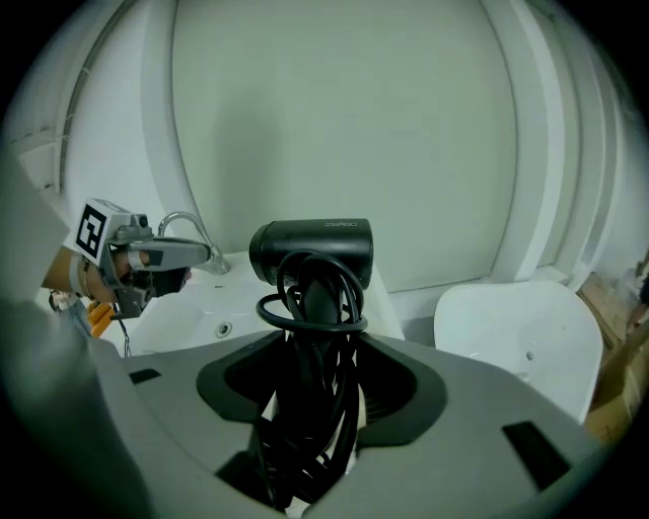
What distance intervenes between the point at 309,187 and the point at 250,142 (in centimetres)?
28.0

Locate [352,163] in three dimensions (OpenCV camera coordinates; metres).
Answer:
(0.096, -0.323, 0.472)

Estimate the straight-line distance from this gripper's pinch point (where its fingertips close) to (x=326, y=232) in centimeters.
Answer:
7.9

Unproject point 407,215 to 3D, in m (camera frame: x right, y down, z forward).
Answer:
(0.324, -0.166, 0.546)

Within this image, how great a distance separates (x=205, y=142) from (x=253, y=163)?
10.00 inches

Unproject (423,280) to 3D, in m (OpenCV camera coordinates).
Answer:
(0.503, 0.115, 0.696)

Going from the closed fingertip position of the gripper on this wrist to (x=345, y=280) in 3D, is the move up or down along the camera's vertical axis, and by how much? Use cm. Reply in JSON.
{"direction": "up", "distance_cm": 3.6}

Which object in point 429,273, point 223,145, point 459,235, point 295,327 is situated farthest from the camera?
point 429,273

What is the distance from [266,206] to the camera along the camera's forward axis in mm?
568

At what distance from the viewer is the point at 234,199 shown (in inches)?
22.01

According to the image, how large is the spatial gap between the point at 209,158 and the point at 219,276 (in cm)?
48.3

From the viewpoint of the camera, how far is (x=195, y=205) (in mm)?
586

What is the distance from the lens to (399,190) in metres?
0.50

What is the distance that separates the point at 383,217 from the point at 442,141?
1.220 feet

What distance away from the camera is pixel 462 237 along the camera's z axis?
1.856 feet

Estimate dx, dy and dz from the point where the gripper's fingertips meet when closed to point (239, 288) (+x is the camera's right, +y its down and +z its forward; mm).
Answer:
(-280, 51, 368)

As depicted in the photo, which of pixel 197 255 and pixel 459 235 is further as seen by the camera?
pixel 459 235

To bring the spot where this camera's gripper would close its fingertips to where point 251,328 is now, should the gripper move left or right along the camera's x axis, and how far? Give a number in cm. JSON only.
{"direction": "left", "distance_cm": 23.2}

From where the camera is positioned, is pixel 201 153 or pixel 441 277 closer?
pixel 201 153

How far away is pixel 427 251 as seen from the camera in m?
0.62

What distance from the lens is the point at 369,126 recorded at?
0.40m

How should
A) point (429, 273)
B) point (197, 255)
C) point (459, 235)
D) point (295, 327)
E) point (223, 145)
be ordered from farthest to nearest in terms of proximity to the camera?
point (429, 273), point (459, 235), point (223, 145), point (197, 255), point (295, 327)

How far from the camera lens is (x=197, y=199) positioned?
56.5 cm

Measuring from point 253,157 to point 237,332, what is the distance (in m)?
0.62

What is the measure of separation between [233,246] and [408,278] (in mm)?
866

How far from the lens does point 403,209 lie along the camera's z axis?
53.6 cm

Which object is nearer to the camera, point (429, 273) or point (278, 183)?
point (278, 183)
